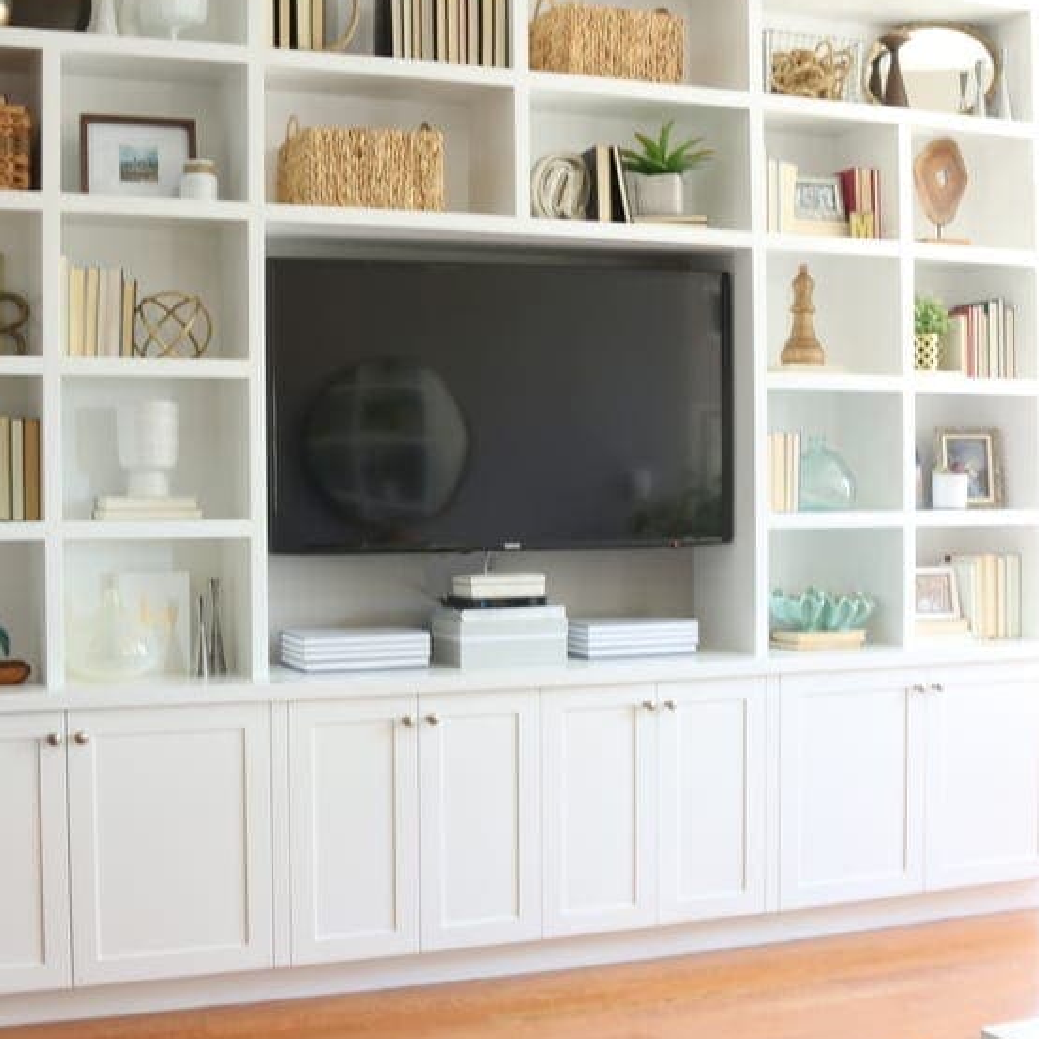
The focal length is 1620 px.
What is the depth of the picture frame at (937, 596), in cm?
486.3
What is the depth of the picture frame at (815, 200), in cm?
483.2
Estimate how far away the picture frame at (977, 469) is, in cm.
501.2
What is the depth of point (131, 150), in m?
4.109
